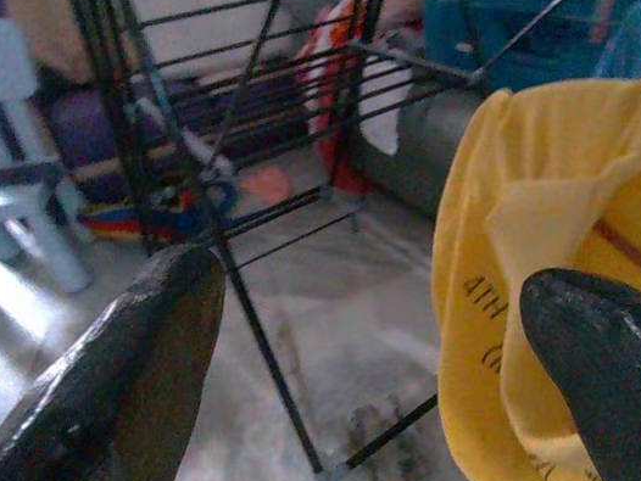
point x=413, y=362 z distance from camera:
0.937 m.
point x=566, y=369 depth from viewpoint:
0.084 m.
distance from point x=402, y=464 to point x=413, y=362:
0.203 m.
camera depth of point x=561, y=269:
0.095 m.
point x=134, y=333 vs point x=402, y=464 closest:
Point x=134, y=333.
